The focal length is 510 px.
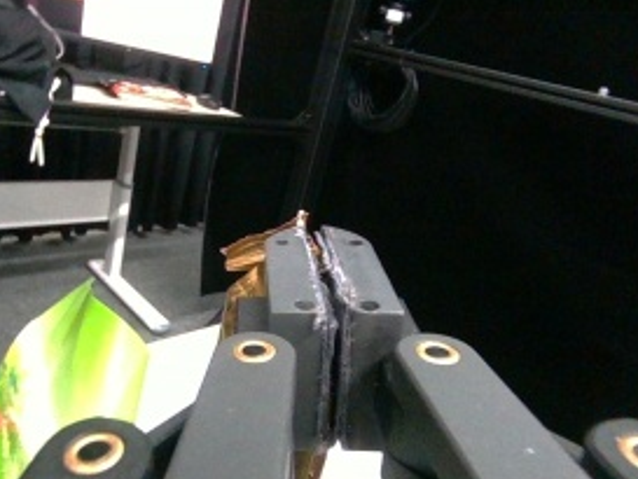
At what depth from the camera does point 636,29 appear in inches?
43.47

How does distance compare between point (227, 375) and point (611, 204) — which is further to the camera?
point (611, 204)

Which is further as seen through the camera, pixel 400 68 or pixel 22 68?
pixel 400 68

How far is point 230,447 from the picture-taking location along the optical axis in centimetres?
5.3

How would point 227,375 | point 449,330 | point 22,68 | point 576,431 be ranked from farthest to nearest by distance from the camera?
point 449,330, point 576,431, point 22,68, point 227,375

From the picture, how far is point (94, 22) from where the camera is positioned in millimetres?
1435

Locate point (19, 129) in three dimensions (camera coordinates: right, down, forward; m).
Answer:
(-0.996, -0.367, 1.584)

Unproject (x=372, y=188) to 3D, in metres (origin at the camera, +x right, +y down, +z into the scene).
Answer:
(0.156, -0.154, 1.540)

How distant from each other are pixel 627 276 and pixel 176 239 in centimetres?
180.8

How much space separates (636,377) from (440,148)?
0.688 metres

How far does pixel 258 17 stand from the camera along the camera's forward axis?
1351 millimetres

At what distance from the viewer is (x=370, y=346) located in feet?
0.270

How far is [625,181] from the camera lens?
1.132 metres

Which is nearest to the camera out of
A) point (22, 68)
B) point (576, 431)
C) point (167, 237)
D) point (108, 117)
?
point (22, 68)

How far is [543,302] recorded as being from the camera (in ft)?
4.118

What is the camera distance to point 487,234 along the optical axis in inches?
52.33

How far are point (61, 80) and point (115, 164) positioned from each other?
86.9 cm

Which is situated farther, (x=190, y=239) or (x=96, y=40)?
(x=190, y=239)

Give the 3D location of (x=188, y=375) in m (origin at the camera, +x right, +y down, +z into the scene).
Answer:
(-0.135, 0.140, 0.510)

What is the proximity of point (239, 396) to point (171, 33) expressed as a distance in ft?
5.826

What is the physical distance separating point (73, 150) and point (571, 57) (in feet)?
5.065

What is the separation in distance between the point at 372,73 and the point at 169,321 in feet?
3.452

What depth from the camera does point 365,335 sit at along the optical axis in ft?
0.268
